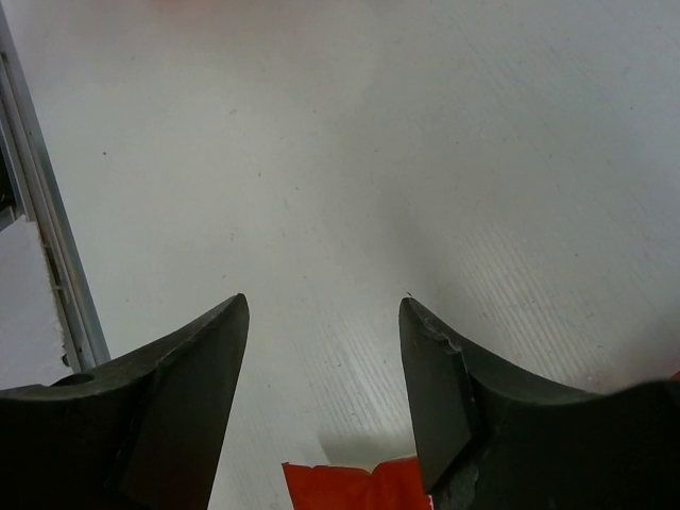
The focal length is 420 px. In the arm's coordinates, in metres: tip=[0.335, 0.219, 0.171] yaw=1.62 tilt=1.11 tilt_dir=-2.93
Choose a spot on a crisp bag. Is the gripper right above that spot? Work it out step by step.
Crisp bag: pixel (322, 488)
Spot straight below the gripper: (395, 326)
Gap right in the image ≈ -0.035 m
Gap up in the image ≈ -0.095 m
Image right, in the arm's axes = (cos(yaw), sin(yaw)) = (cos(1.62), sin(1.62)) = (-0.049, 0.999)
Image up, in the arm's axes = (-sin(yaw), cos(yaw)) = (-0.999, -0.049)
Move = gap right × image right + gap up × image up = -0.035 × (-0.049, 0.999) + (-0.095) × (-0.999, -0.049) = (0.097, -0.030) m
New position = tip + move = (0.335, 0.219) + (0.097, -0.030) = (0.432, 0.189) m
Length of the move = √(0.097² + (-0.030)²) = 0.102 m
Lined up (within 0.02 m)? 0.102 ≥ 0.02, so no
